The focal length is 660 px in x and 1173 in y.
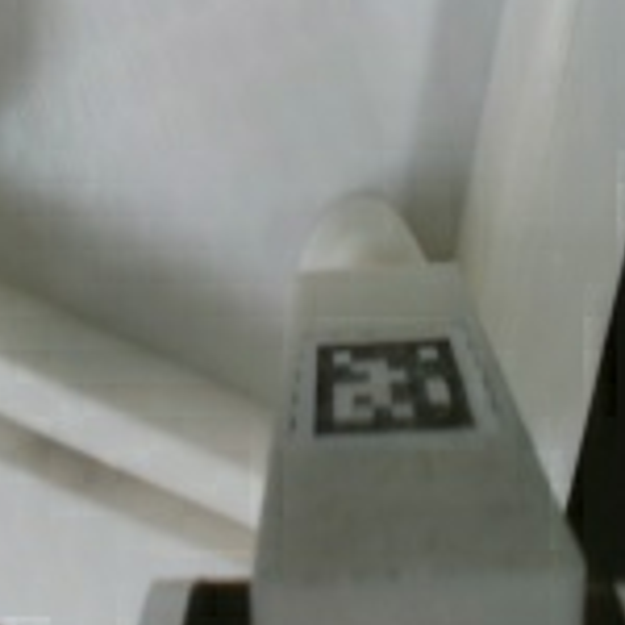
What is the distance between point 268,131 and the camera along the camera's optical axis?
151mm

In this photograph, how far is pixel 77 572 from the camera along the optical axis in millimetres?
137

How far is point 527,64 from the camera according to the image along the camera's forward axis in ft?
0.414

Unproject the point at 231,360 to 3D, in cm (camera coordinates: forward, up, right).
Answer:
(15.7, -0.6, -1.9)

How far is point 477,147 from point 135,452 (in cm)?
8.3

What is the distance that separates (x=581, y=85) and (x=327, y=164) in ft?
0.185

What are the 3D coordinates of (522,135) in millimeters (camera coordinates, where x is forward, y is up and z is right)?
(126, 19, 41)

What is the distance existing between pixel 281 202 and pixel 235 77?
1.9 centimetres

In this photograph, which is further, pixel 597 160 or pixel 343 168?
pixel 343 168

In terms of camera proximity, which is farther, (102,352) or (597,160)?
(102,352)

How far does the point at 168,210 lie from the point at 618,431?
0.375ft

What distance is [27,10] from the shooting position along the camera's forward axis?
14.7cm

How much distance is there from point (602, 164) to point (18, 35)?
12.4cm

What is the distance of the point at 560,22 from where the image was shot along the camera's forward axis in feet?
0.401

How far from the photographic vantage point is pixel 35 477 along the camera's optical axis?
0.134 metres

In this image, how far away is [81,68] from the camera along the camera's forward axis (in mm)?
149

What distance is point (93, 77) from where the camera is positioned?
0.489 feet

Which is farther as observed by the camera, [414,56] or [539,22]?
[414,56]

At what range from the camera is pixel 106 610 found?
0.450 feet

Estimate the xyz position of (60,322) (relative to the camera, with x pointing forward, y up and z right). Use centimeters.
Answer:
(15.0, -0.1, -5.6)
